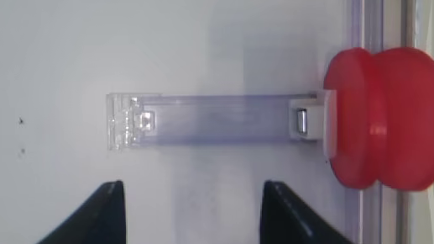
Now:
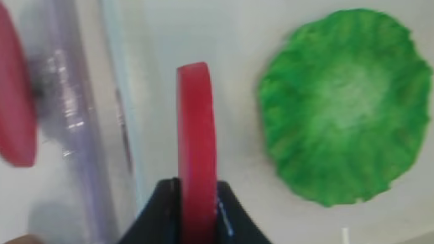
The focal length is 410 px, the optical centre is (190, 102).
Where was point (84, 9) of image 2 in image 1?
hidden
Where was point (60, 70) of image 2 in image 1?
hidden
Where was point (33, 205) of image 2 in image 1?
hidden
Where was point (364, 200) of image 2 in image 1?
out of view
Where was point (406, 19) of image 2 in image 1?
out of view
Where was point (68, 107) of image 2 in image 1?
hidden
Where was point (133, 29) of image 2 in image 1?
hidden
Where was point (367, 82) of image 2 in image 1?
out of view
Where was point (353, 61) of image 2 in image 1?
out of view
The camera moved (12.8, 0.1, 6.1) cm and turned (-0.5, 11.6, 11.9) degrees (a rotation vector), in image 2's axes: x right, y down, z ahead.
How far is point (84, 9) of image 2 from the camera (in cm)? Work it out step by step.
Match in image 1: hidden, so can't triangulate
Estimated depth: about 24.3 cm
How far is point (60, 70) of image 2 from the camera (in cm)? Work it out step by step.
Match in image 1: hidden, so can't triangulate
Estimated depth: about 24.3 cm
